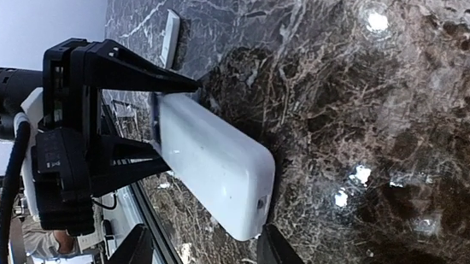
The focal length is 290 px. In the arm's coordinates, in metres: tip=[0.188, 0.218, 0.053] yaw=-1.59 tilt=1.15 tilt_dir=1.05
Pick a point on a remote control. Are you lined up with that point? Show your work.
Remote control: at (212, 165)
Going straight down, the gripper lands at: (304, 209)
Offset right in the picture ≈ -0.047 m
Offset up in the picture ≈ 0.013 m
Picture right, in the arm's axes = (cos(yaw), sin(yaw)) = (cos(-1.59), sin(-1.59)) = (-0.019, -1.000)
Picture up, in the arm's axes = (-sin(yaw), cos(yaw)) = (1.000, -0.019)
Move = offset right × picture right + offset up × picture up = -0.047 × (-0.019, -1.000) + 0.013 × (1.000, -0.019) = (0.014, 0.047) m
Goal = tip + move = (0.188, 0.218) + (0.014, 0.047) = (0.202, 0.265) m
Length of the move = √(0.014² + 0.047²) = 0.049 m
Lined up (within 0.02 m)? 0.049 ≥ 0.02, so no
